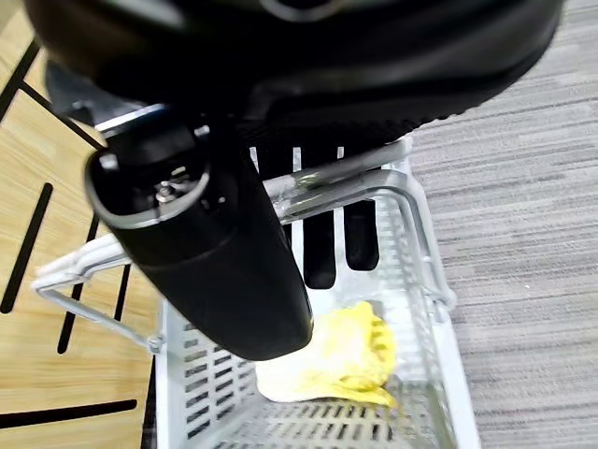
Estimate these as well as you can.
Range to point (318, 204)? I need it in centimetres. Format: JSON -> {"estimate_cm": 10.1}
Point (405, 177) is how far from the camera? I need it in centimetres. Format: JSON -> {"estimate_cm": 10.6}
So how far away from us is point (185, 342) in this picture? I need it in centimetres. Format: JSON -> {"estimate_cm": 31.0}
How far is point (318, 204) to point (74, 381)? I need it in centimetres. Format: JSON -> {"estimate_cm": 50.7}
